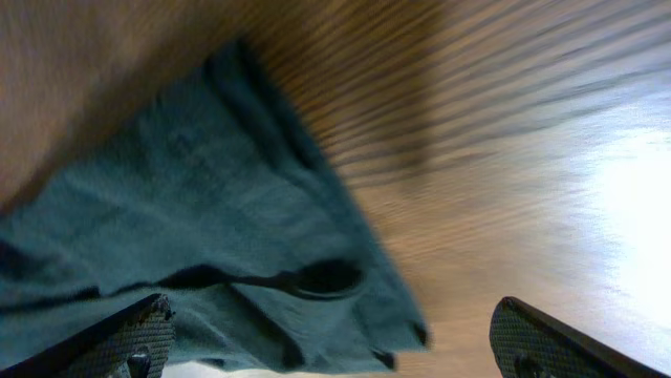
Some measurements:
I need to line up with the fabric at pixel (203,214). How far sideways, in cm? 6.1 cm left or so.
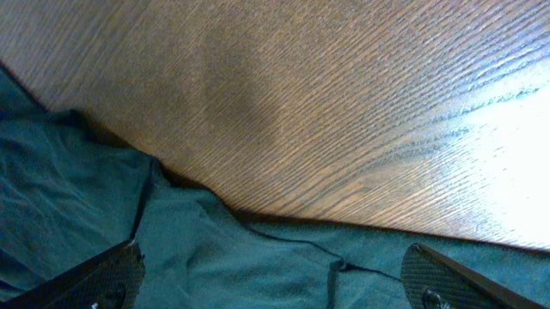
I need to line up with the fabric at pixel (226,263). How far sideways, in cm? 3.6 cm left or so.
